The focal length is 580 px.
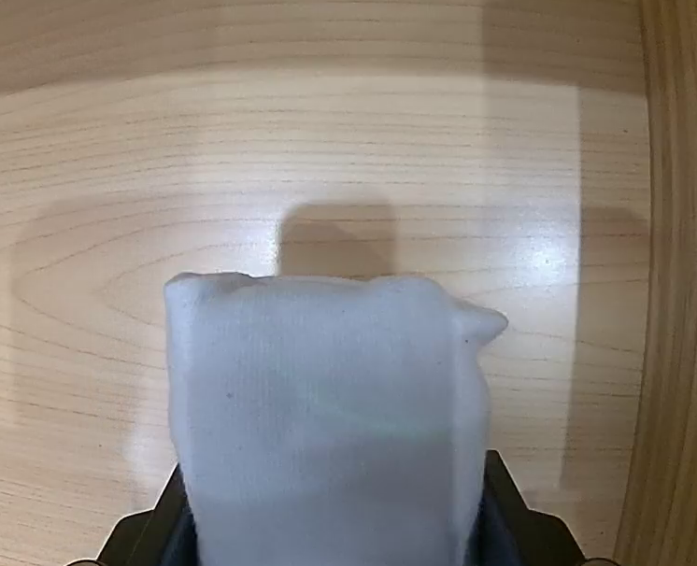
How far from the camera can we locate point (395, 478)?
88 mm

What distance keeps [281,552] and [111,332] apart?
84 millimetres

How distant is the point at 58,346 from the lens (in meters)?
0.143

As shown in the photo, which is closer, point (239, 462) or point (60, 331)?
point (239, 462)

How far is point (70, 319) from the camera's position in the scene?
0.468 ft

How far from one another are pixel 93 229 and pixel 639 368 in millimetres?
152

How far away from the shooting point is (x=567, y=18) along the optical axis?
137mm

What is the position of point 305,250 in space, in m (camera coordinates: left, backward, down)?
(0.011, -0.141, -0.008)

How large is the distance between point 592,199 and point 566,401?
5.4cm

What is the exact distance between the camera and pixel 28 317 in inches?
5.62

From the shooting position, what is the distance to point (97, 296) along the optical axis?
0.142m

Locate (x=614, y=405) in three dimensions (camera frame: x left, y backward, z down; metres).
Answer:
(-0.073, -0.144, 0.033)

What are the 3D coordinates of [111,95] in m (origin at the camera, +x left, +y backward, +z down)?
(0.063, -0.139, -0.050)

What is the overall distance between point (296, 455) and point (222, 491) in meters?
0.013

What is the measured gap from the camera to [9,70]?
138mm

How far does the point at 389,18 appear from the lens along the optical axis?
137 mm

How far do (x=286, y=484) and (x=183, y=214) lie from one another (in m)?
0.080

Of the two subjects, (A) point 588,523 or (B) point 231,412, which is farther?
(A) point 588,523

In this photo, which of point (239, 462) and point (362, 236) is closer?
point (239, 462)

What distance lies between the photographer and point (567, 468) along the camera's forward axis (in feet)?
0.473

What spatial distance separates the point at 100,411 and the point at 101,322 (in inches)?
0.97
